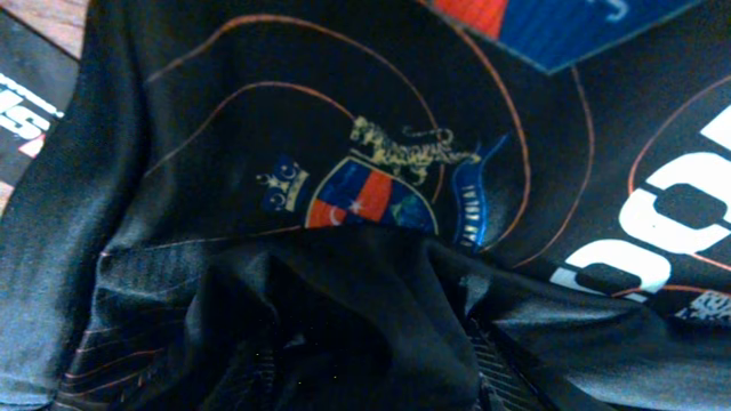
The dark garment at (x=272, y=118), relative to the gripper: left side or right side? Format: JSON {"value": "left"}
